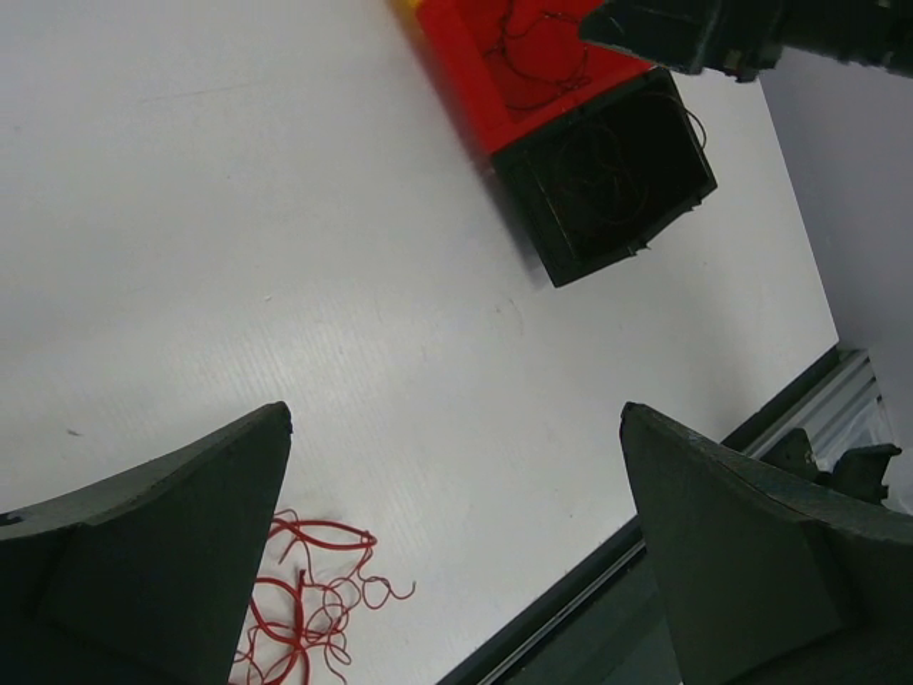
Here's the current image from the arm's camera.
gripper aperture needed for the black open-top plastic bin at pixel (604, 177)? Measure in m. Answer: About 0.119 metres
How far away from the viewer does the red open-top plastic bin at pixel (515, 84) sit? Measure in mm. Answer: About 490 millimetres
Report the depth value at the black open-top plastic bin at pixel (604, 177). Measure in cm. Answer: About 53.0 centimetres
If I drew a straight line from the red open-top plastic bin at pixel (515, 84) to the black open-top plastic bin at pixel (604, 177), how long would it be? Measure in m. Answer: About 0.119 metres
